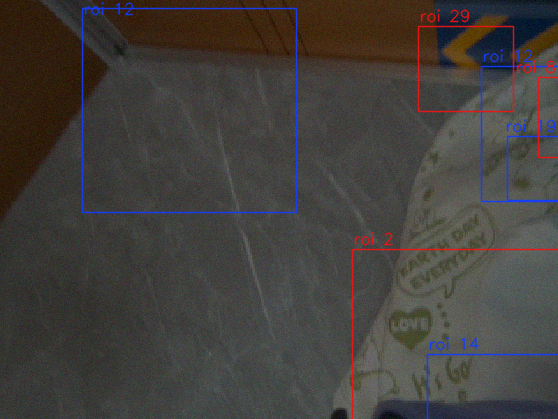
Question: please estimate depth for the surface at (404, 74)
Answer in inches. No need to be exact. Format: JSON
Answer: {"answer_in": 18}

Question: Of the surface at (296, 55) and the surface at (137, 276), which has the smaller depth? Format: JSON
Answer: {"answer": "surface at (137, 276)"}

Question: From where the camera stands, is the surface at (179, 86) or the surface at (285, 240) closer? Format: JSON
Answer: {"answer": "surface at (285, 240)"}

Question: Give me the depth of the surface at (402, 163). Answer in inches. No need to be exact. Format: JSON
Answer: {"answer_in": 16}

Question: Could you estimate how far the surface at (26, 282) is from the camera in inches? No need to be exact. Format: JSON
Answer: {"answer_in": 23}

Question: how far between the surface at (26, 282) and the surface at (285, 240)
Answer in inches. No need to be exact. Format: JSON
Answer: {"answer_in": 14}

